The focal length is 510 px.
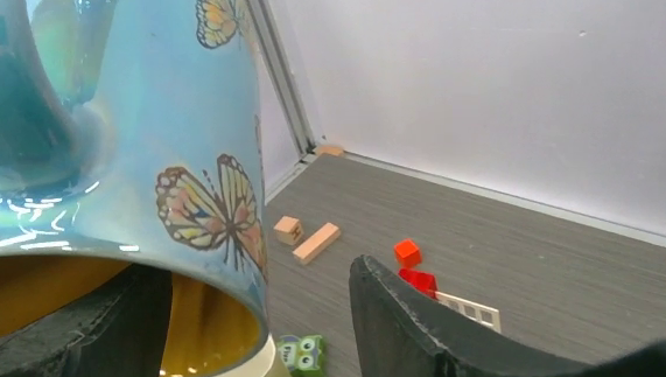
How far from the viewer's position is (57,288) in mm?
128

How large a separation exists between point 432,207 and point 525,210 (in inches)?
4.84

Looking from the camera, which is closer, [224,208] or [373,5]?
[224,208]

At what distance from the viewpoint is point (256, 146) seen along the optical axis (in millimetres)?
134

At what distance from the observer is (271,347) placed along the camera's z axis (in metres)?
0.494

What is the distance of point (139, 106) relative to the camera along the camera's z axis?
102 millimetres

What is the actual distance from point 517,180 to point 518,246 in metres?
0.110

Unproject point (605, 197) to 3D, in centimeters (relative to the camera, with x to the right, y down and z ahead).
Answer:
(33.1, 1.2, 66.0)

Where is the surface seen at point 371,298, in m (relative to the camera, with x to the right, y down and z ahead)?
(0.009, 0.026, 0.119)

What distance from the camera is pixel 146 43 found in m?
0.113

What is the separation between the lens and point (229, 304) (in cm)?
13.3

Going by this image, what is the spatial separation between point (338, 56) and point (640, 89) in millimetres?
408

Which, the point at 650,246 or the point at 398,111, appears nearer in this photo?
the point at 650,246

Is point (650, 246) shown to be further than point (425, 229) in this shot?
No

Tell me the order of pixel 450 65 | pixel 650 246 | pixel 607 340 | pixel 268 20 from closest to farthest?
pixel 607 340 → pixel 650 246 → pixel 450 65 → pixel 268 20

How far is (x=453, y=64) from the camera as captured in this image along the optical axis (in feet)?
2.243

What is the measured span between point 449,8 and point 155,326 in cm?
60.2

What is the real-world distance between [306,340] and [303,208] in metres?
0.273

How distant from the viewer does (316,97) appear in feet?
2.977

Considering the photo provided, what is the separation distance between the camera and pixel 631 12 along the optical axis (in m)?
0.521

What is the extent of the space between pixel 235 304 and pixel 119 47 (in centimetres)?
6.9

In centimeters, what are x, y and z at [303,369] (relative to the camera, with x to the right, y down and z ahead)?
(-3.4, 20.7, 57.2)

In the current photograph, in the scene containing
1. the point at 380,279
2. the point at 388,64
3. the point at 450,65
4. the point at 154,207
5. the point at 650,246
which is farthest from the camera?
the point at 388,64
